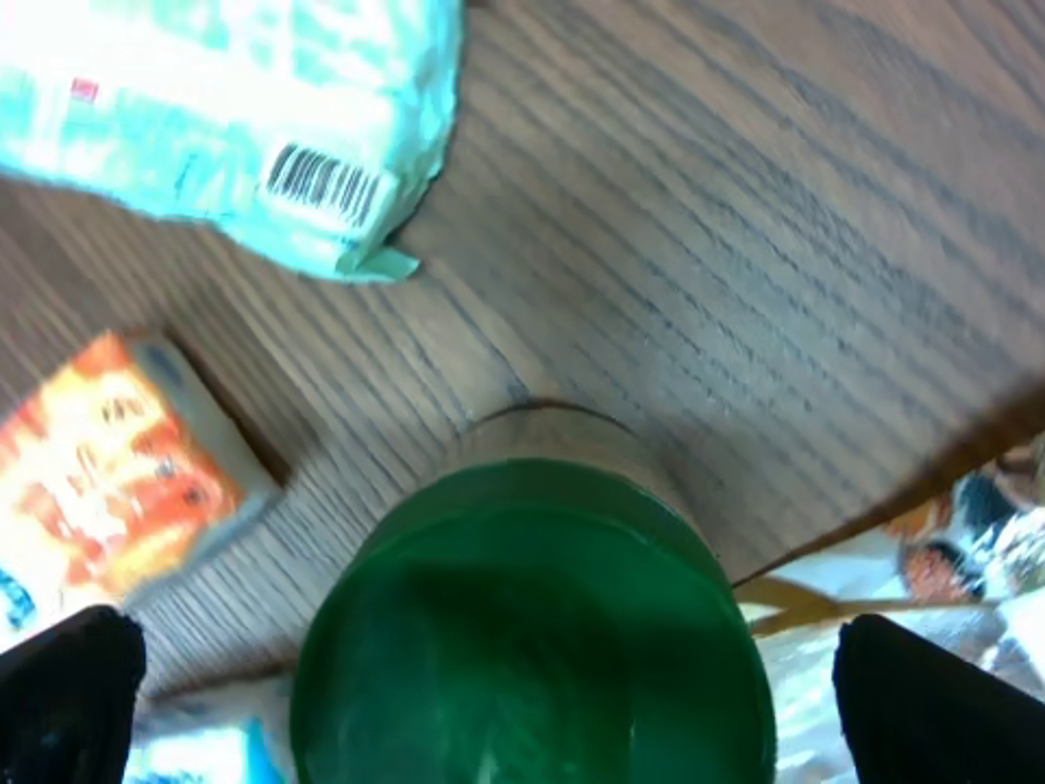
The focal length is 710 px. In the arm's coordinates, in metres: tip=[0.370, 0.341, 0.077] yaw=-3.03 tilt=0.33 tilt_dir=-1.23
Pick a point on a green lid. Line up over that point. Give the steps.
Green lid: pixel (534, 621)
Going straight down, the gripper lands at: (499, 647)
Gap right in the picture ≈ 0.005 m
Gap up in the picture ≈ 0.009 m
Picture right, in the arm's axes = (cos(yaw), sin(yaw)) = (cos(-3.03), sin(-3.03)) = (-0.994, -0.111)
Picture up, in the arm's axes = (-sin(yaw), cos(yaw)) = (0.111, -0.994)
Move = gap right × picture right + gap up × picture up = 0.005 × (-0.994, -0.111) + 0.009 × (0.111, -0.994) = (-0.004, -0.010) m
Goal = tip + move = (0.370, 0.341) + (-0.004, -0.010) = (0.366, 0.331) m
Distance to move = √((-0.004)² + (-0.010)²) = 0.011 m
Lined up already (within 0.02 m)? 0.011 < 0.02, so yes
